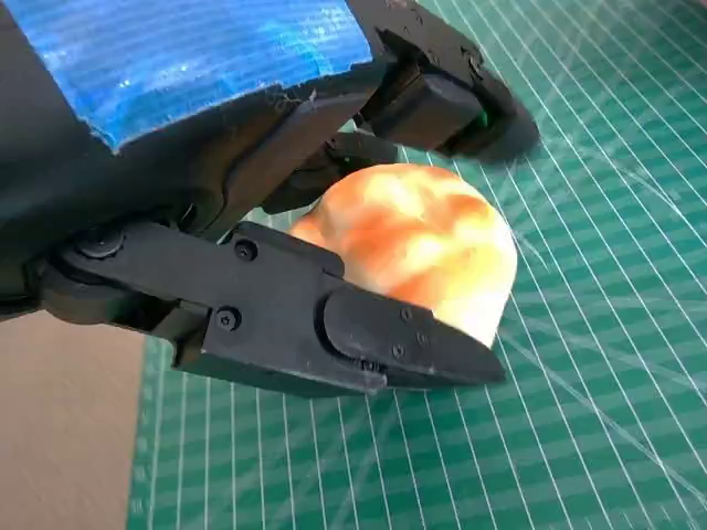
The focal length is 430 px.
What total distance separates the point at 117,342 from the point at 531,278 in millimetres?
158

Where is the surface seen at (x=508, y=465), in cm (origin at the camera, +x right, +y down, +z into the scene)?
(4.3, 5.5, 11.9)

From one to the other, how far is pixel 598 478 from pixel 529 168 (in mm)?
107

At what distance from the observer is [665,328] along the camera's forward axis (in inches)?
4.98

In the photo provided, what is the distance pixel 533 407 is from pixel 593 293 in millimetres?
42

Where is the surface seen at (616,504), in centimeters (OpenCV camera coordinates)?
(6.7, 6.0, 10.9)

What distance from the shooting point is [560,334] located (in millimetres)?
133

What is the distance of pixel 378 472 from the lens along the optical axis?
0.126 metres

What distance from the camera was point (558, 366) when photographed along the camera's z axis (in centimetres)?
12.8

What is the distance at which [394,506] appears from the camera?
0.121 m

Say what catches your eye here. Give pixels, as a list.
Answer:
- roll (425, 237)

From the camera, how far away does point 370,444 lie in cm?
13.0

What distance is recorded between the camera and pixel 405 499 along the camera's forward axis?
121 mm

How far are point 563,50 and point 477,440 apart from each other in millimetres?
171

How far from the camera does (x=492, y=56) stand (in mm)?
199
